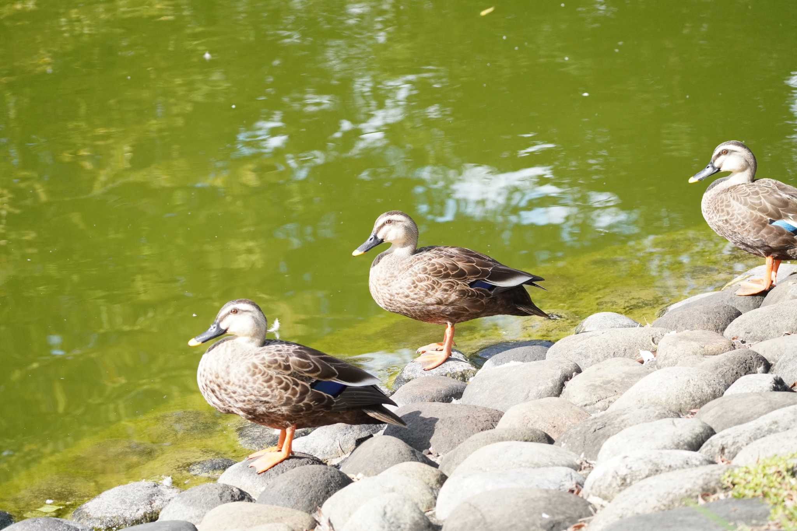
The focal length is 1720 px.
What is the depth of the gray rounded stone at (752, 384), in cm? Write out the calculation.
Edge pixels: (723, 394), (790, 388)
Actual size ≈ 32.9 cm
Apparent size = √((790 − 723)² + (394 − 388)²) = 67 px
Depth = focal length × actual size ÷ apparent size = 1720 × 32.9 ÷ 67 = 844.6 cm
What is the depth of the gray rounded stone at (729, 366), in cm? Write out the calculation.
Edge pixels: (697, 366), (770, 367)
Actual size ≈ 38.8 cm
Apparent size = √((770 − 697)² + (367 − 366)²) = 73 px
Depth = focal length × actual size ÷ apparent size = 1720 × 38.8 ÷ 73 = 914.2 cm
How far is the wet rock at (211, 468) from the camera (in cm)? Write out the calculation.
Edge pixels: (187, 471), (236, 461)
Actual size ≈ 31.4 cm
Apparent size = √((236 − 187)² + (471 − 461)²) = 50 px
Depth = focal length × actual size ÷ apparent size = 1720 × 31.4 ÷ 50 = 1080.2 cm
